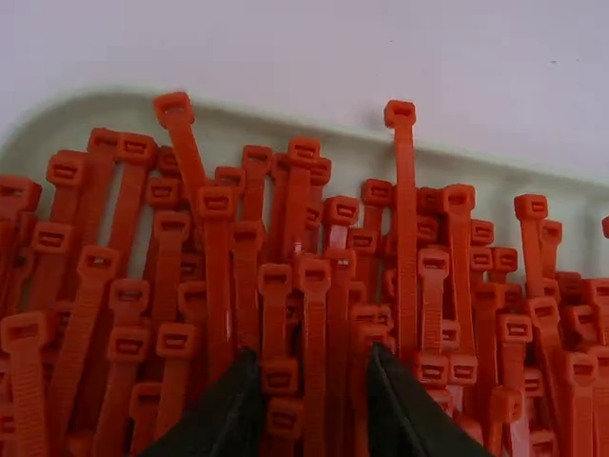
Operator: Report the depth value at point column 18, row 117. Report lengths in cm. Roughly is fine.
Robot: 11cm, roughly.
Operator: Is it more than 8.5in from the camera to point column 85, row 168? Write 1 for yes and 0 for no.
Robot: 0
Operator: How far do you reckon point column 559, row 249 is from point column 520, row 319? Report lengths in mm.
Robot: Roughly 45mm.
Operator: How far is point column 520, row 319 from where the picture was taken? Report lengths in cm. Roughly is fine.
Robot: I'd estimate 11cm.
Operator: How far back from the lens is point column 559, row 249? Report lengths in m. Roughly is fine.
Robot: Somewhere near 0.14m.
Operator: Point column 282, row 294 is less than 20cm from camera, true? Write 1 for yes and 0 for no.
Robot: 1
